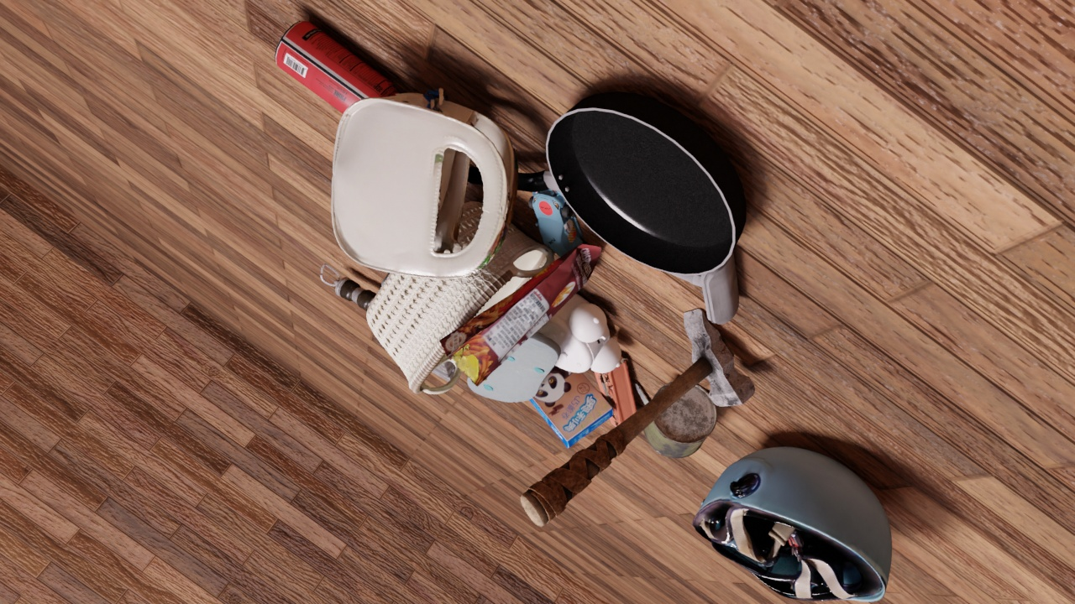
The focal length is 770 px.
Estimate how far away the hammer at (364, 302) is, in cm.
144.6
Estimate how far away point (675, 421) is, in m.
1.031
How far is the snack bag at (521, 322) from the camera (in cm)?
87.5
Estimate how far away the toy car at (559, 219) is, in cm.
90.6
